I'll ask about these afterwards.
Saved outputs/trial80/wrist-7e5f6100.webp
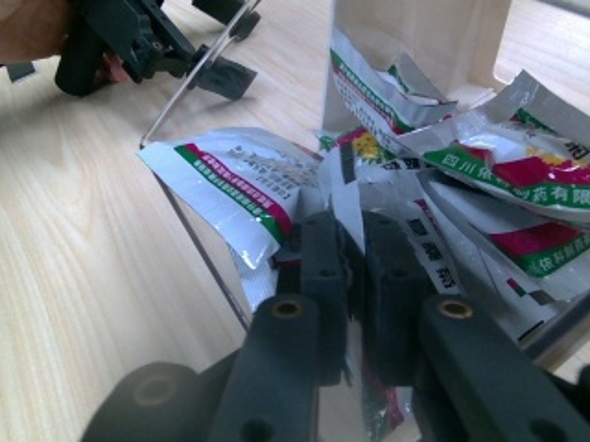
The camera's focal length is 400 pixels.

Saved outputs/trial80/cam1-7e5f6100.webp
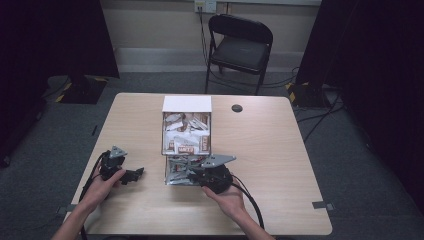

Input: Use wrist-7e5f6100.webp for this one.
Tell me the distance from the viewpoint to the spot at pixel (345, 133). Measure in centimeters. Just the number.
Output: 18.1
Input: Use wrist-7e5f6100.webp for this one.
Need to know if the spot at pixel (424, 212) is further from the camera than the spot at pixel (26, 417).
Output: No.
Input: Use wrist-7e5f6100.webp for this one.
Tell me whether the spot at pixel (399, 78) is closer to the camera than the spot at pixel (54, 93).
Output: Yes.
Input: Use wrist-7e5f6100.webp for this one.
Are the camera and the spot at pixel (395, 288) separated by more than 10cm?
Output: No.
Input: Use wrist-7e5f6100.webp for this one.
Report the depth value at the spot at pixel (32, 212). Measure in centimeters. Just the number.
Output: 24.6
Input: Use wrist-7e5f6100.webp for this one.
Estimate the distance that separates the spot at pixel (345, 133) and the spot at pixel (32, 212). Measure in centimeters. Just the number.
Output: 19.6
